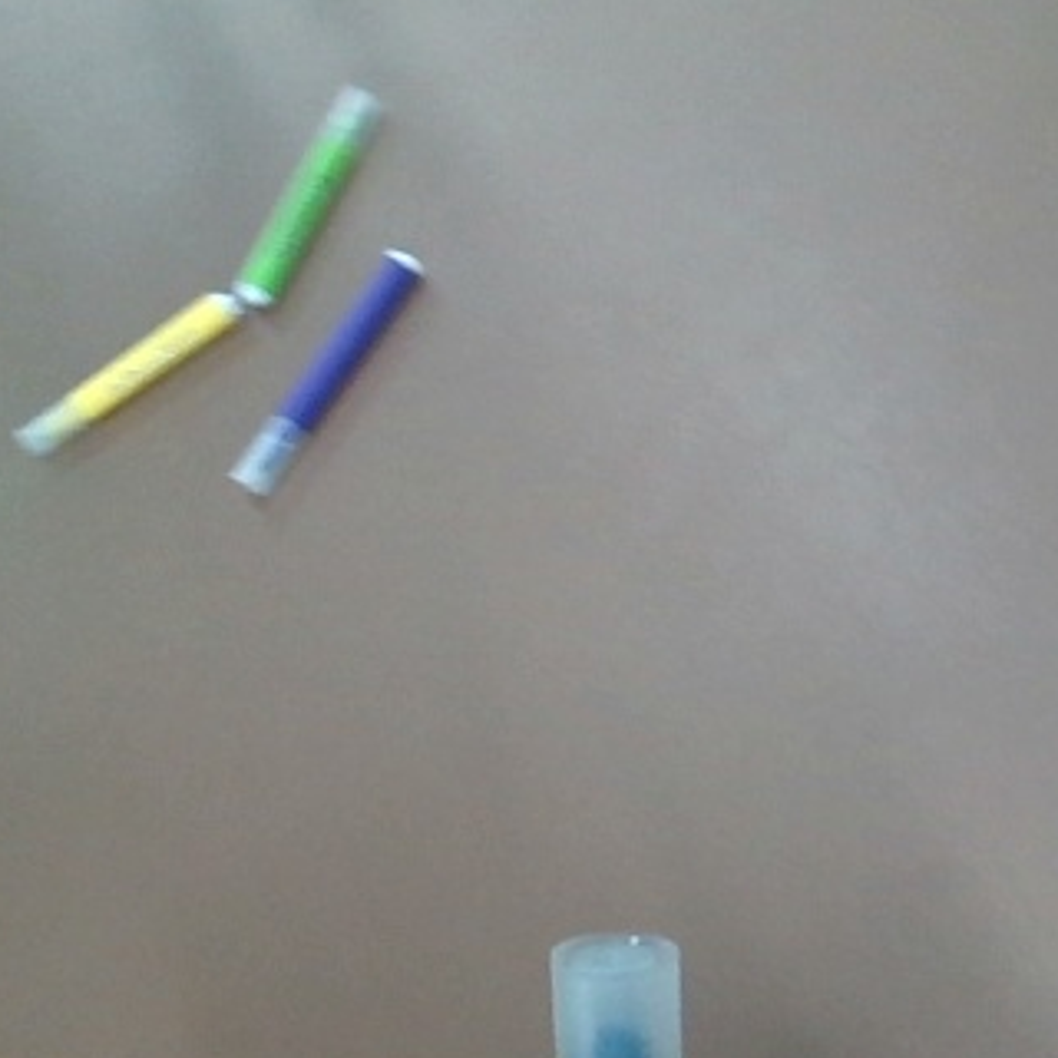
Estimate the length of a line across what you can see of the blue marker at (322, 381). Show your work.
Actual size ~ 13.1 cm
Edges: (248, 487), (410, 257)
Apparent size = sqrt((410 - 248)**2 + (487 - 257)**2) = 281 px
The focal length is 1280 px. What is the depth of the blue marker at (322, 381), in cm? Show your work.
Distance from the camera = focal length * actual size / apparent size = 1280 * 13.1 / 281 = 59.7 cm
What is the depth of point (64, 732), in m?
0.57
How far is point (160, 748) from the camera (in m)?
0.54
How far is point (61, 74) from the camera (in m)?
0.82
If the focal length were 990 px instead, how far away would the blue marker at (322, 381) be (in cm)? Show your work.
Distance from the camera = focal length * actual size / apparent size = 990 * 13.1 / 281 = 46.2 cm
